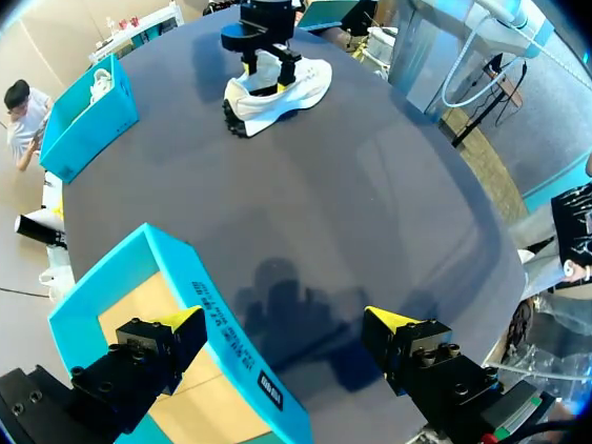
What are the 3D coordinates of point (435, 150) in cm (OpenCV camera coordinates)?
(34.4, -17.4, 44.7)

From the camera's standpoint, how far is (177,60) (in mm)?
534

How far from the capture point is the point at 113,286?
0.258 m

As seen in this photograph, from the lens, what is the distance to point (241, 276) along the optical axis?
348 mm

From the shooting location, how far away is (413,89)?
704 mm

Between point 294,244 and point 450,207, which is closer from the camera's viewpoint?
point 294,244

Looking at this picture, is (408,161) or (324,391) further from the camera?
(408,161)

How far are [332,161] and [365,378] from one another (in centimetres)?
40.6

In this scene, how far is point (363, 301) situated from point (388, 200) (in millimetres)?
193

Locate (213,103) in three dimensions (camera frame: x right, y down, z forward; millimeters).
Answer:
(-195, -289, 459)

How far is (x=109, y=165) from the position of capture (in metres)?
0.403

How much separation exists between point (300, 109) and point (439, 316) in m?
0.521

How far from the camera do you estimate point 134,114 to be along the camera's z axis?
1.387ft

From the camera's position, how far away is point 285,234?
1.220ft

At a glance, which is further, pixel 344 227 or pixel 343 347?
pixel 344 227

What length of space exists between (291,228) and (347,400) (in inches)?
12.86

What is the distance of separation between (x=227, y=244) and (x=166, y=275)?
15.9 centimetres

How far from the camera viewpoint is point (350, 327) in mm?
330

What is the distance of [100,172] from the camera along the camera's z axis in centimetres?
39.7

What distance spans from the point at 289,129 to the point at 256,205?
0.182 meters

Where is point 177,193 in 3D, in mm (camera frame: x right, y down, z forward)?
(-230, -57, 386)
